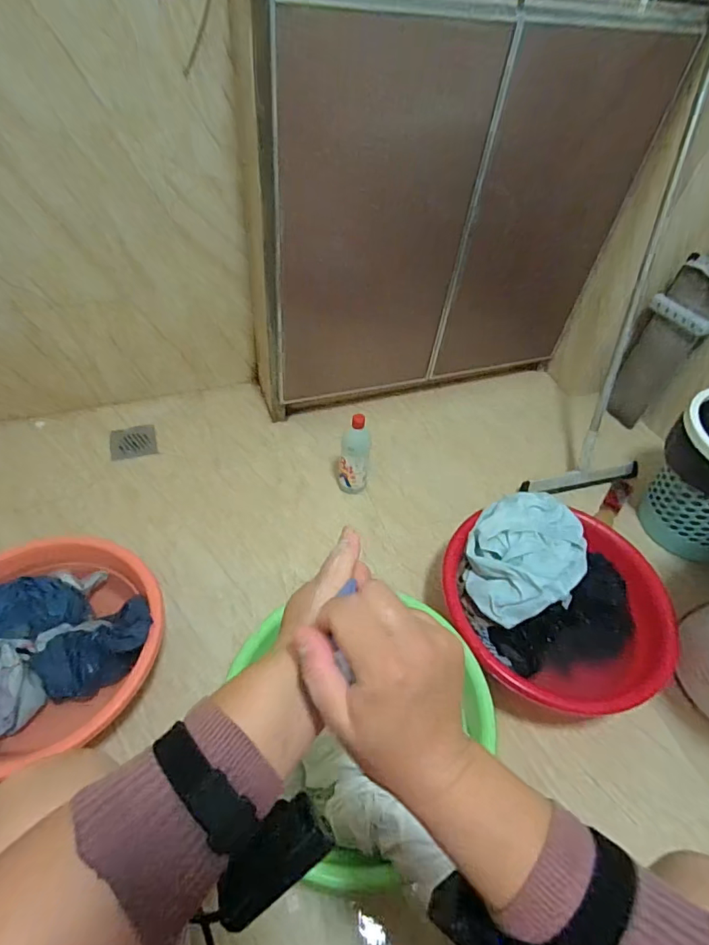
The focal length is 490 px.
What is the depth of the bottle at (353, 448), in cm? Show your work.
Endpoints: (361, 413), (348, 493)
True size: about 16.7 cm
Apparent size = sqrt((361 - 348)^2 + (493 - 413)^2) = 81 px
Depth = focal length * true size / apparent size = 490 * 16.7 / 81 = 101.0 cm
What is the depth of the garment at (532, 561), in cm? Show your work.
Endpoints: (516, 492), (515, 626)
True size: about 22.4 cm
Apparent size = sqrt((516 - 515)^2 + (626 - 492)^2) = 134 px
Depth = focal length * true size / apparent size = 490 * 22.4 / 134 = 81.9 cm
